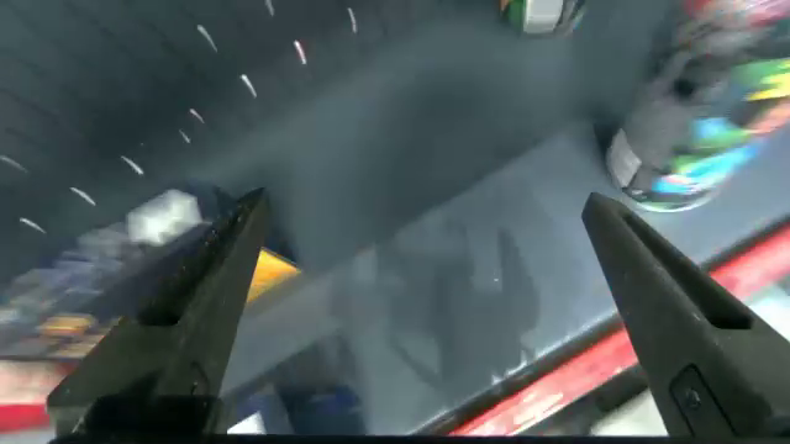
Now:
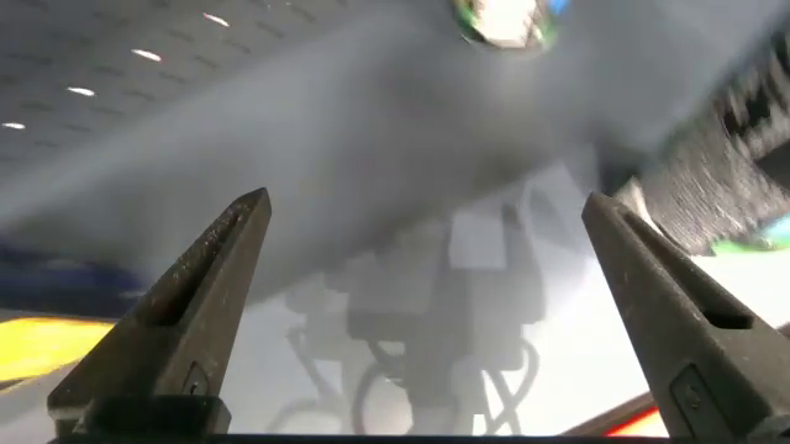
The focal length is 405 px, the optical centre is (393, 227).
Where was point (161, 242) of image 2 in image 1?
[289, 206]
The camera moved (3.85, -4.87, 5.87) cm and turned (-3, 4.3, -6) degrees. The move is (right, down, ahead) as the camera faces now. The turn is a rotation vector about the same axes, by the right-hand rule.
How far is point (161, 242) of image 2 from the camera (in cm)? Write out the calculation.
Match in image 1: (289, 206)
Lens distortion: small
Corrected for the turn = (289, 206) rotated by (3, -4.3, 6) degrees = (259, 171)
Parallax in x = 259 - 161 = 98 px
Pixels from centre = 259 - 393 = -134 px
Depth = (focal length * move right - pixels from centre * move ahead) / parallax = (405 * 3.85 - (-134) * 5.87) / 98 = (1559.25 - (-786.58)) / 98 = 2345.83 / 98 = 23.9 cm
